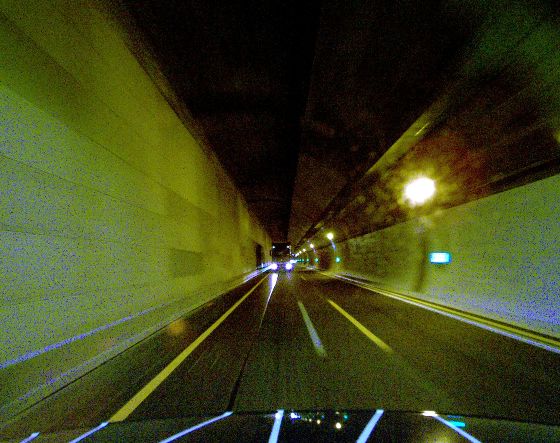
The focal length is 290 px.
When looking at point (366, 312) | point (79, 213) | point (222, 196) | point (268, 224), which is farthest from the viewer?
point (268, 224)

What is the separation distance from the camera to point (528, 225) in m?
6.72

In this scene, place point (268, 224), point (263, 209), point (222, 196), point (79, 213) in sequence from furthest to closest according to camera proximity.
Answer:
point (268, 224), point (263, 209), point (222, 196), point (79, 213)

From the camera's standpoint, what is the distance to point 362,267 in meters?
20.7

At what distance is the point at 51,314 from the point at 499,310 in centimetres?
953

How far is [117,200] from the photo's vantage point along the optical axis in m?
6.92

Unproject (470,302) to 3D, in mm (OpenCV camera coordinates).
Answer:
(5527, 2353, 8253)

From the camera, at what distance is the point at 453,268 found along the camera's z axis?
9.53 metres

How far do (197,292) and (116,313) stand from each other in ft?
19.7

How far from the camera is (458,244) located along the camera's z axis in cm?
941

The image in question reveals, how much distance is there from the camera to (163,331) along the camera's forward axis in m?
6.81

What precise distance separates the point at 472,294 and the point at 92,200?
9933 mm

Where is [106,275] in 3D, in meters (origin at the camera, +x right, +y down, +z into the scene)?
(-3.65, 1.15, 6.11)

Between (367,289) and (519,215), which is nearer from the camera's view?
(519,215)

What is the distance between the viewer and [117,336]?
4.90 m

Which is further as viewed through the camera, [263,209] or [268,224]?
[268,224]

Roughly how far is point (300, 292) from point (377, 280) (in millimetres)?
5127

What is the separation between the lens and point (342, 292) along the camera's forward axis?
14.4 meters

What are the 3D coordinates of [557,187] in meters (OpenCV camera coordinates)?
(5.48, -0.64, 5.93)

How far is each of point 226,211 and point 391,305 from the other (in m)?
13.2

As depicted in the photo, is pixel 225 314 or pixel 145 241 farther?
pixel 225 314

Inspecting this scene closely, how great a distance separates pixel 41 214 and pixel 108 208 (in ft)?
6.05

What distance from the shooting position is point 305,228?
136 ft
